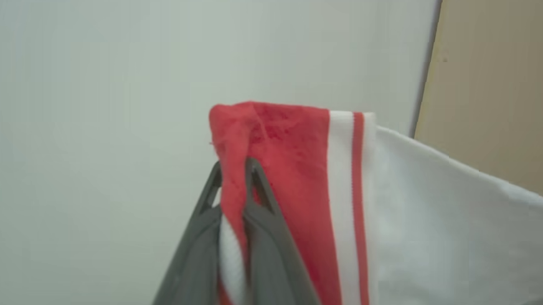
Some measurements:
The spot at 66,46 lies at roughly 13.7 inches from the camera.
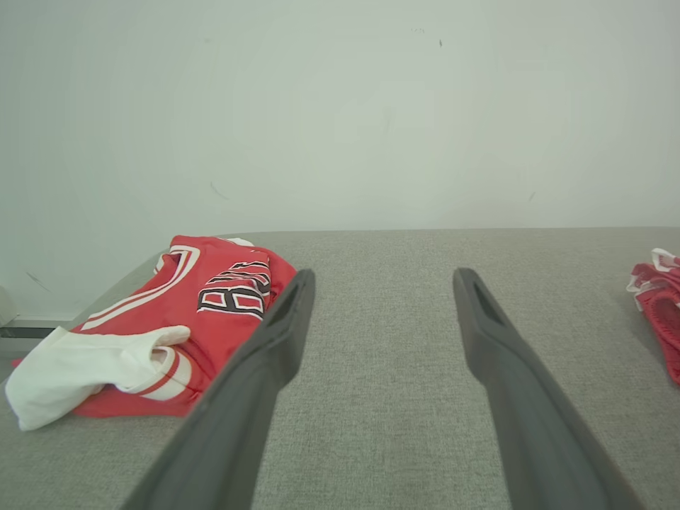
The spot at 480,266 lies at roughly 14.0 inches from the camera.
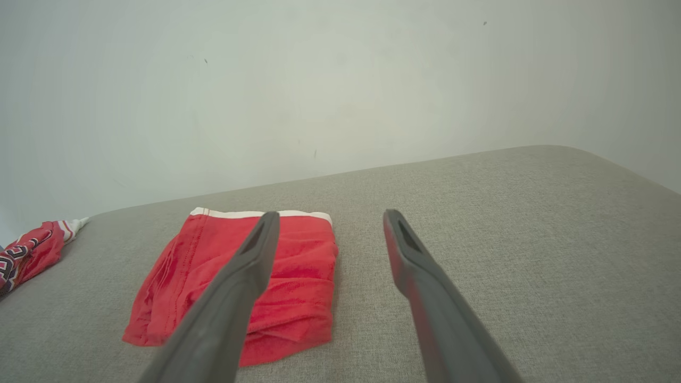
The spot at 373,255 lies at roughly 10.3 inches from the camera.
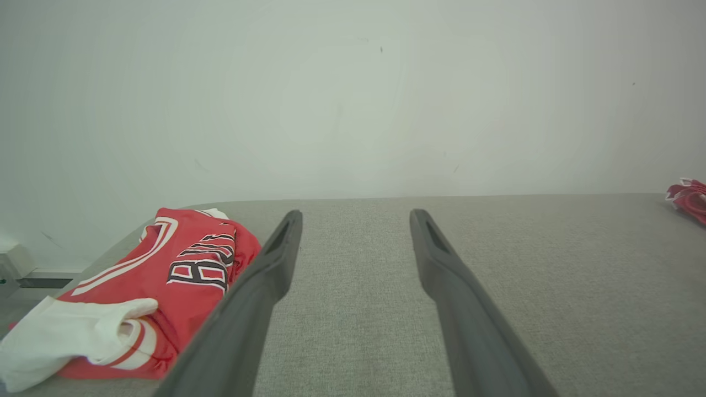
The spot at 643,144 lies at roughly 24.7 inches from the camera.
